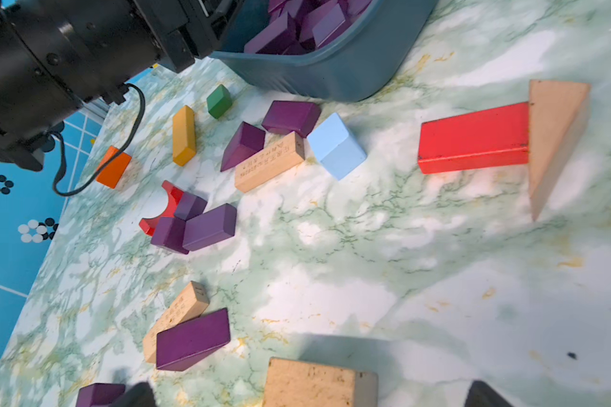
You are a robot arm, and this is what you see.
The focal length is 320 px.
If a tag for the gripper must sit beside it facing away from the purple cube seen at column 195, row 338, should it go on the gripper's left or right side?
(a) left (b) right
(b)
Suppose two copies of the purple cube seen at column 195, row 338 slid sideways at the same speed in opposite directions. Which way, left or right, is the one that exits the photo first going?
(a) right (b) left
(b)
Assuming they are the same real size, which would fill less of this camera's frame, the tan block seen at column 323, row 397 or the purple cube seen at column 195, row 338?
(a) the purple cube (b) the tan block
(a)
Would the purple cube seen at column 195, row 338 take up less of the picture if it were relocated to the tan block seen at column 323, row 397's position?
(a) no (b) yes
(a)
